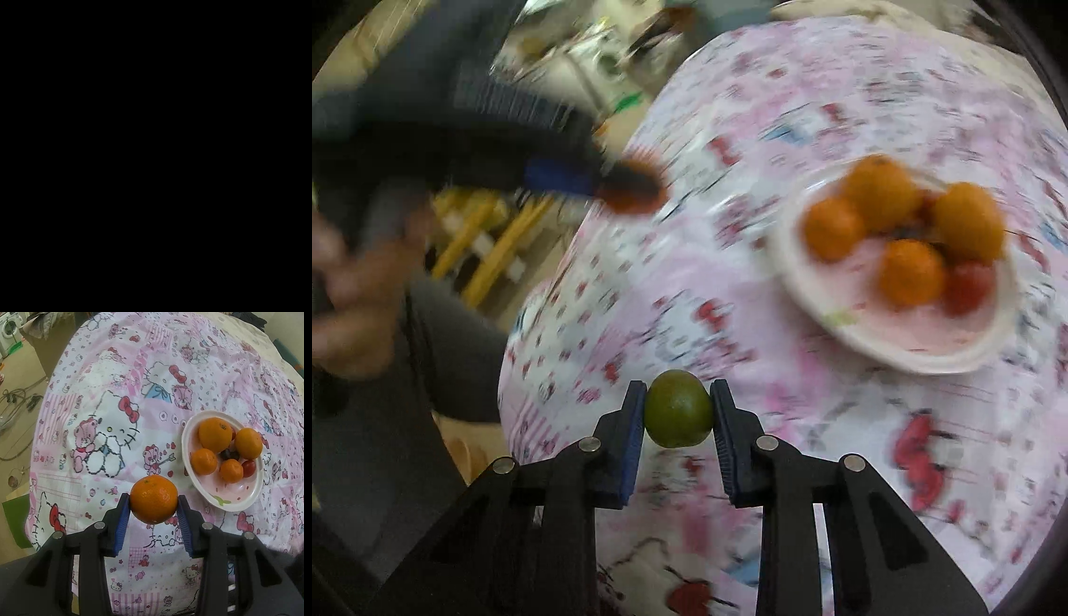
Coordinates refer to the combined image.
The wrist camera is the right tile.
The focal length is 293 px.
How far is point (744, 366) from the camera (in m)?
0.17
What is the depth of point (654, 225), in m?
0.24
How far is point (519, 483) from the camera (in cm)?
6.1
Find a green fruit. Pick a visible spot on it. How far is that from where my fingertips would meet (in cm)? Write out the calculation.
Where the fingertips would meet: at (680, 396), depth: about 12.9 cm
Green fruit: at (679, 407), depth: about 10.6 cm
Ahead = object depth - fingertip depth = 10.6 - 12.9 = -2.3 cm
Right of the fingertips: about -0.1 cm
Down from the fingertips: about -0.2 cm
Straight-line distance = sqrt(ahead^2 + right^2 + down^2) = sqrt((-2.3)^2 + (-0.1)^2 + (-0.2)^2) = 2.3 cm
